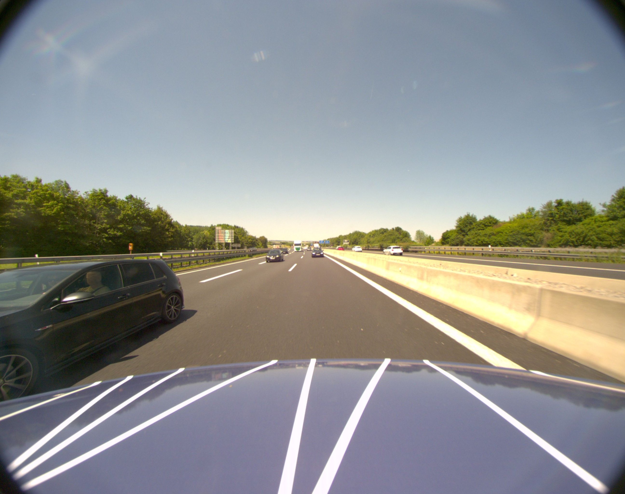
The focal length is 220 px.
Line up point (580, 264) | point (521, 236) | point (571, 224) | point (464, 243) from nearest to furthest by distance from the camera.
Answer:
point (580, 264) < point (571, 224) < point (521, 236) < point (464, 243)

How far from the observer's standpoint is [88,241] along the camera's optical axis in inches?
1546

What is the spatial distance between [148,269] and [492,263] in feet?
70.5

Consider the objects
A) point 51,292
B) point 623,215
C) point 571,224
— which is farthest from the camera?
point 571,224

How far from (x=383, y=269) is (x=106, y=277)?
985cm

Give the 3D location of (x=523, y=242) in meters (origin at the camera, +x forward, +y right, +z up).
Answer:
(46.47, 44.46, 1.50)

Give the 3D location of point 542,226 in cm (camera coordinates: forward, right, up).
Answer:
(4447, 4631, 456)

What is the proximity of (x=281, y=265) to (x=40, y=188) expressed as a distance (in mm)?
43223

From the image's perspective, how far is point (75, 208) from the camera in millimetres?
35703

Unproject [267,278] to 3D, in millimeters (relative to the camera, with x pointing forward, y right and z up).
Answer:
(12298, -2608, -1603)

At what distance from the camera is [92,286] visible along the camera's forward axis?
128 inches

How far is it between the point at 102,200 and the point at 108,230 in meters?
5.43

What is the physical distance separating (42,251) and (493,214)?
301 feet

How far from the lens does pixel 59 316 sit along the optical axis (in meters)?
2.69

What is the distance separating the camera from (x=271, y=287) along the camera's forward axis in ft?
30.4

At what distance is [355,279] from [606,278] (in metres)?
10.7

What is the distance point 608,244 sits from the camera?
34.2 metres

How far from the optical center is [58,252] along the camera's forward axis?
34.1 meters

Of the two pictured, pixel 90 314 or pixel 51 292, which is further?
pixel 51 292

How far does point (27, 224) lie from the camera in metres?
31.3

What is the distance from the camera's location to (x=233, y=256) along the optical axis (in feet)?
100

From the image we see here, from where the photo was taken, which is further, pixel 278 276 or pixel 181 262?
pixel 181 262

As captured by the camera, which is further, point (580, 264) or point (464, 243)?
point (464, 243)
